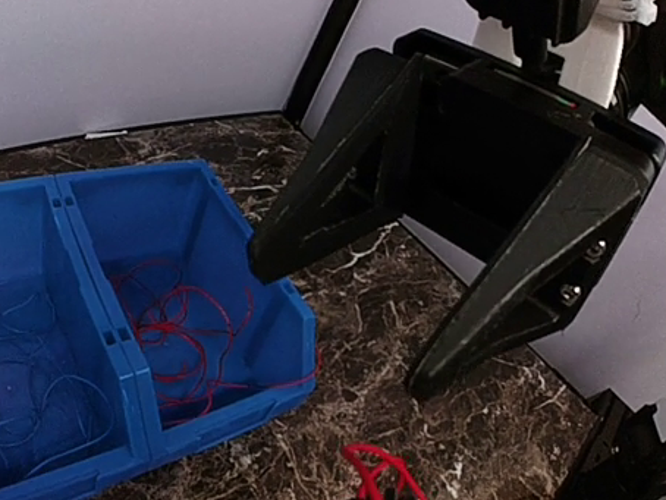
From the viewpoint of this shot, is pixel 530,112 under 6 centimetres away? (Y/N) N
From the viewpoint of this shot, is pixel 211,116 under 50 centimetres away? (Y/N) N
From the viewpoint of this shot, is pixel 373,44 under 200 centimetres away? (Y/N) Y
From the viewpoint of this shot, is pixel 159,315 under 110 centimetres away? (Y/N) Y
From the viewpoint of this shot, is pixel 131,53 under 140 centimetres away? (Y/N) Y
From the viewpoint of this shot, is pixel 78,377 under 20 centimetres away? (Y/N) N
